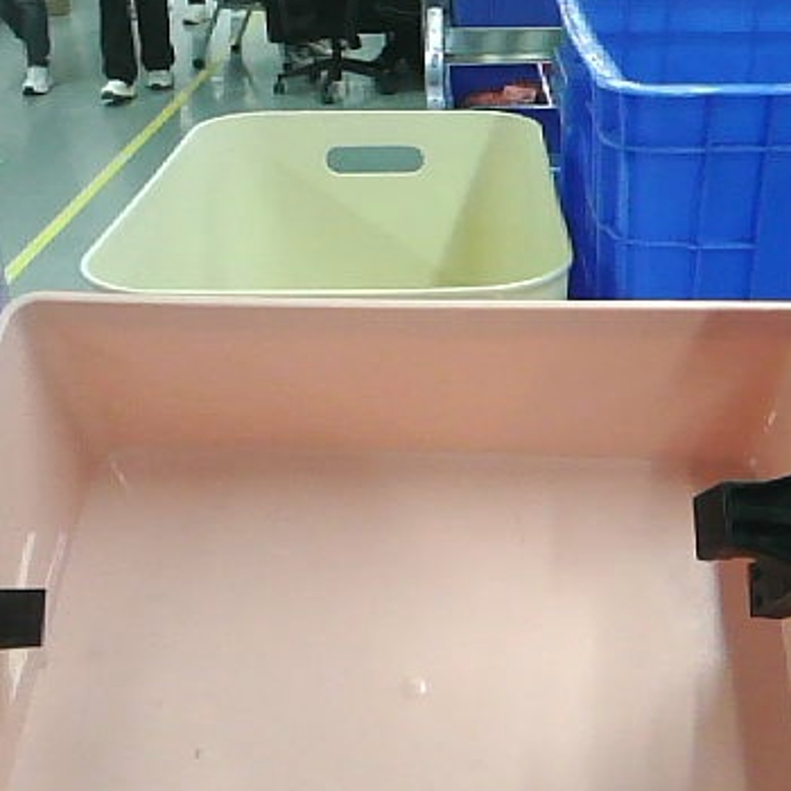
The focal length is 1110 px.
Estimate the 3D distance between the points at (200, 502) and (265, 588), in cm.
5.4
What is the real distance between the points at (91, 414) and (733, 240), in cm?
31.5
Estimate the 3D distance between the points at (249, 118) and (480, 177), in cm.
18.2
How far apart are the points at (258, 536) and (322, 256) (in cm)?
45.5
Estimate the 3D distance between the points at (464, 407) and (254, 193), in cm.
45.7
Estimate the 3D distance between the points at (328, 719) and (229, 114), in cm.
55.0
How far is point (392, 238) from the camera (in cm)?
89.5
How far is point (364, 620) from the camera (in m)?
0.46
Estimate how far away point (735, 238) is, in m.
0.56
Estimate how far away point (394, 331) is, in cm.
44.1
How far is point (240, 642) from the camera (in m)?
0.45
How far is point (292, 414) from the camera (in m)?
0.48
